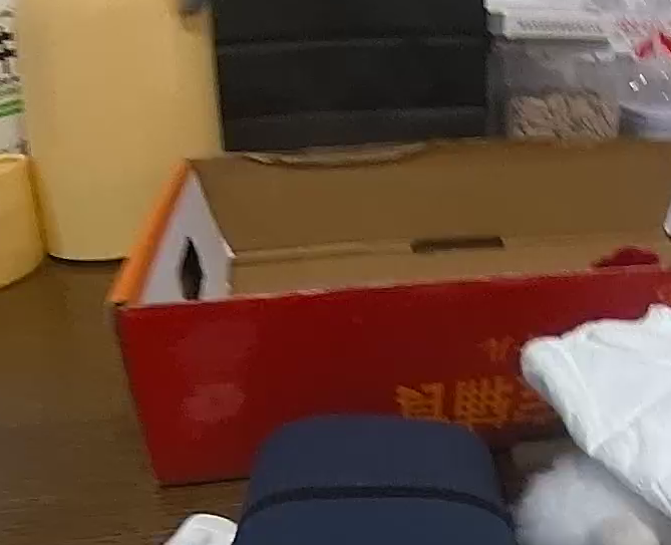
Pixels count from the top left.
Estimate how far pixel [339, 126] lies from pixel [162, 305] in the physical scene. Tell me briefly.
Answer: From pixel [162, 305] to pixel [339, 126] it is 0.417 m.
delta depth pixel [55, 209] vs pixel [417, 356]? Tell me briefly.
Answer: The additional distance from the camera to pixel [55, 209], beyond pixel [417, 356], is 0.248 m.
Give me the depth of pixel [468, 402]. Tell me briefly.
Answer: From the viewpoint of this photo, pixel [468, 402] is 0.250 m away.
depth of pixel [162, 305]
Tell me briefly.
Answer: Pixel [162, 305] has a depth from the camera of 0.228 m.
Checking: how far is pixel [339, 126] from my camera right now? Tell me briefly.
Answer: In this image, the depth of pixel [339, 126] is roughly 0.620 m.
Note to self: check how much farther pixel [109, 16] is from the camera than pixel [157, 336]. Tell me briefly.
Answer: With pixel [157, 336] set to zero depth, pixel [109, 16] sits at 0.210 m.
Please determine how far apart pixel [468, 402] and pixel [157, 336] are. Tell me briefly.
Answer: A string stretched from pixel [468, 402] to pixel [157, 336] would measure 0.106 m.
